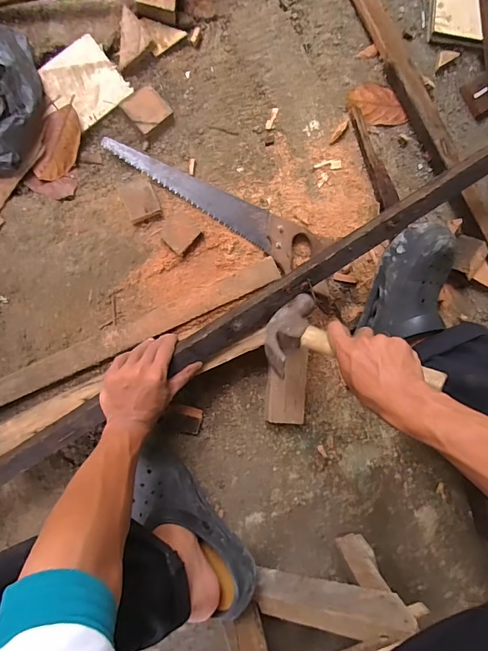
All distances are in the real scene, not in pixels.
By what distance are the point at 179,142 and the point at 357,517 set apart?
71.6cm

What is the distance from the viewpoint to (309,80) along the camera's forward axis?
0.677m

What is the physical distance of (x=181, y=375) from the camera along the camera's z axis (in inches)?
22.20

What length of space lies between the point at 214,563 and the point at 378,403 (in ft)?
1.141

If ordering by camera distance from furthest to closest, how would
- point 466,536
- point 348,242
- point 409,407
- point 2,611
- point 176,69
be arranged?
1. point 466,536
2. point 176,69
3. point 348,242
4. point 409,407
5. point 2,611

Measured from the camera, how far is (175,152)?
0.665 meters

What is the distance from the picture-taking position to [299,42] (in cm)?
67.8

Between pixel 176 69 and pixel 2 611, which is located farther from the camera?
pixel 176 69

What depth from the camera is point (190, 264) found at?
66.4 centimetres

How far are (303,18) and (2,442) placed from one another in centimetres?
84.0

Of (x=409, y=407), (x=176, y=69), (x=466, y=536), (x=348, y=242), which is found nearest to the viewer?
(x=409, y=407)

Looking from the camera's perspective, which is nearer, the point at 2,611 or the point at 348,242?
the point at 2,611

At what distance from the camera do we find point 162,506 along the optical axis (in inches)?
22.68

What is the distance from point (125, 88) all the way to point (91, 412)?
509 millimetres

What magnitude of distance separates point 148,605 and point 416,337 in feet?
1.595

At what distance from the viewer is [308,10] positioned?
0.690m

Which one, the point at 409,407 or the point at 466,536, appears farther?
the point at 466,536

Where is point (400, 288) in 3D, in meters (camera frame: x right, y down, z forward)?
(0.230, -0.054, 0.587)

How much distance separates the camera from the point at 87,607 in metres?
0.261

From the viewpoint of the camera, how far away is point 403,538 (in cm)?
72.8

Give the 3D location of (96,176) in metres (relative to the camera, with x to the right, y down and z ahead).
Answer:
(-0.242, -0.245, 0.660)

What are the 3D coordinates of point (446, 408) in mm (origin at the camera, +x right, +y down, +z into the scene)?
(190, 78, 376)

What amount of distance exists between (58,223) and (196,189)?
0.745ft
